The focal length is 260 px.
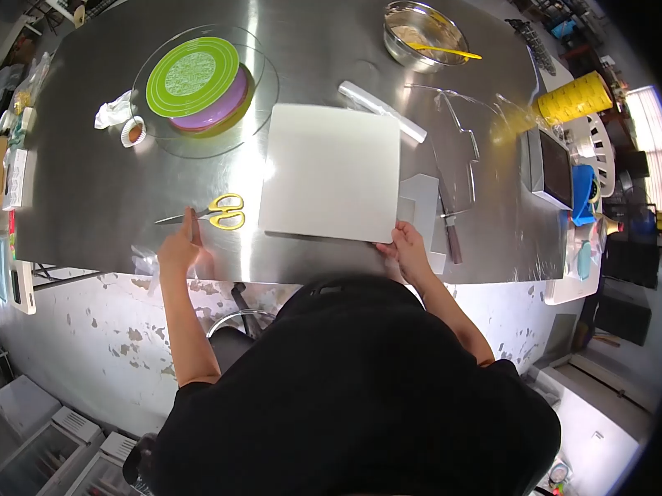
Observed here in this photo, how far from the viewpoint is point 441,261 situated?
52.6 centimetres

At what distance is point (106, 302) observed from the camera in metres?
1.23

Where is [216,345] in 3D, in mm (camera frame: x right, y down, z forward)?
(-322, 282, 639)

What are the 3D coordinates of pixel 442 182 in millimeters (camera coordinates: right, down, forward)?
(253, -146, 521)

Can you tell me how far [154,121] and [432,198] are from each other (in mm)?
666

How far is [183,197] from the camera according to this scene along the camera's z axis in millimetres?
451

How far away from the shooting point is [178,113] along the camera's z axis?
0.35m

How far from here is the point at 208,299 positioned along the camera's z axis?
127.8cm

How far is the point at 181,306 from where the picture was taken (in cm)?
33.2

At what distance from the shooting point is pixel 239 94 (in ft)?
1.44

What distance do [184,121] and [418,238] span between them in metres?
0.55

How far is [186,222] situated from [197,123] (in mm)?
236

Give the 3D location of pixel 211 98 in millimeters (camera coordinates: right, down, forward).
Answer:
(-204, -271, 360)

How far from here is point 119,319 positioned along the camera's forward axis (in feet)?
4.16

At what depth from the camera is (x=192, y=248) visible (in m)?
0.38

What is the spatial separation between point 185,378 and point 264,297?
3.239ft

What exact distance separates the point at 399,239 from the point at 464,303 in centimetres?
139.2
